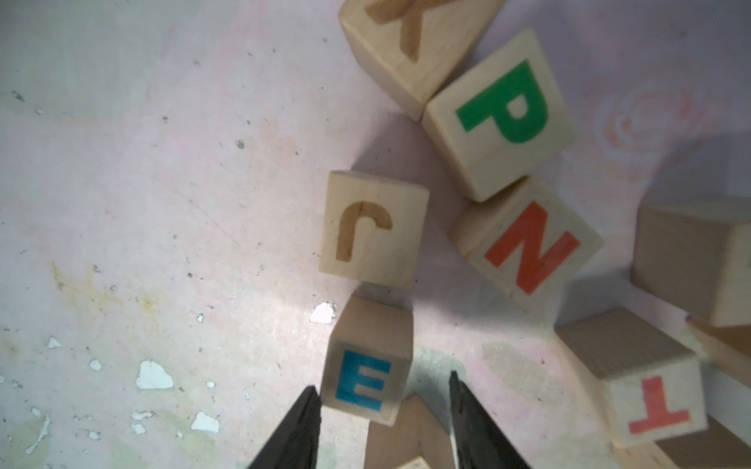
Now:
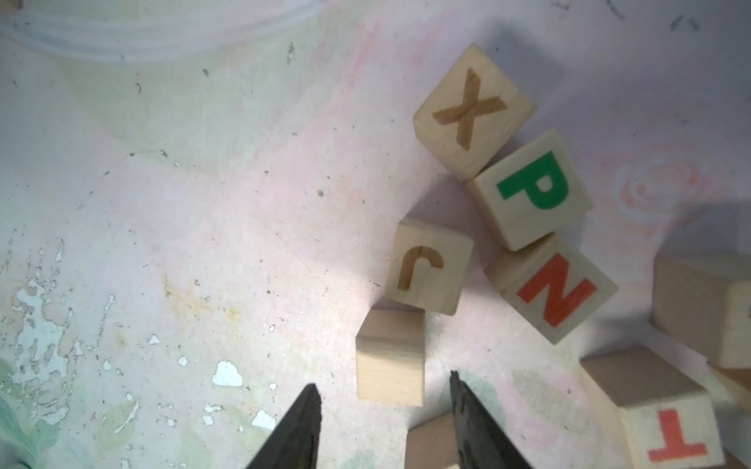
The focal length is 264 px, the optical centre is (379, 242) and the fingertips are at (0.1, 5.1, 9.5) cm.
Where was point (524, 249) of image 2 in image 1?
[493, 198]
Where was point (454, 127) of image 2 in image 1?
[396, 27]
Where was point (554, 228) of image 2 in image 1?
[529, 170]
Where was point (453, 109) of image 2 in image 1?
[393, 1]
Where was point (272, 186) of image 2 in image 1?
[175, 137]
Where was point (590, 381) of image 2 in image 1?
[566, 351]
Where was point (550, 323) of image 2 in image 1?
[524, 289]
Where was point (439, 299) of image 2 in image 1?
[389, 269]
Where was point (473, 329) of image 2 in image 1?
[437, 302]
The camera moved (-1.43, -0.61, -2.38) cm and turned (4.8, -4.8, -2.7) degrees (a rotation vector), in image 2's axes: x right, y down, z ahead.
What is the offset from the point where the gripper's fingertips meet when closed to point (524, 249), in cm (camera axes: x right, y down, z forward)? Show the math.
In image 1: (493, 198)
Lens distortion: small, but non-square pixels can throw off triangulation
Estimated depth ≈ 10.5 cm
Right of the camera = (x - centre x) * depth / focal length = (524 - 379) * 10.5 / 264 = 5.8 cm
Down from the camera = (y - centre y) * depth / focal length = (249 - 242) * 10.5 / 264 = 0.3 cm
From the fingertips = (right, down, depth) - fingertips = (5.8, 0.3, 10.5) - (0.1, 5.1, 9.5) = (5.7, -4.8, 1.0) cm
Between the fingers? no
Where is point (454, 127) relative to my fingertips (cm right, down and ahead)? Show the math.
In image 1: (396, 27)
Lens distortion: small
Corrected for the turn = (396, 27) rotated by (-4.8, 4.8, 2.7) degrees = (426, 61)
Parallax in y = 61 - 127 = -66 px
Pixels from centre = 61 - 242 = -181 px
Depth = (focal length * move down - pixels from centre * move ahead) / parallax = (264 * (-0.61) - (-181) * (-2.38)) / (-66) = (-161.04 - 430.78) / (-66) = -591.82 / (-66) = 9.0 cm
Right of the camera ≈ 2.5 cm
Down from the camera ≈ -3.6 cm
From the fingertips = (right, down, depth) - fingertips = (2.5, -3.6, 9.0) - (0.1, 5.1, 9.5) = (2.4, -8.7, -0.5) cm
Between the fingers? no
